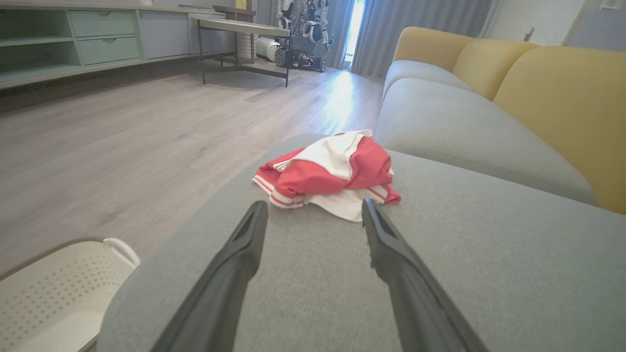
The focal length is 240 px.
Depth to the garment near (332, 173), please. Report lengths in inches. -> ~11.5 inches
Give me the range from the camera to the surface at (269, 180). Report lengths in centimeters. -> ~35.2 centimeters
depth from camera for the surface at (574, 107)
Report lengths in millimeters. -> ~779 millimeters
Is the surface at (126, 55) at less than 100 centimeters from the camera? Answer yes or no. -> No
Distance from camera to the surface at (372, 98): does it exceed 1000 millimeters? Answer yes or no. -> Yes
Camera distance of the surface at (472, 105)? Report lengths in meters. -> ~1.029 meters
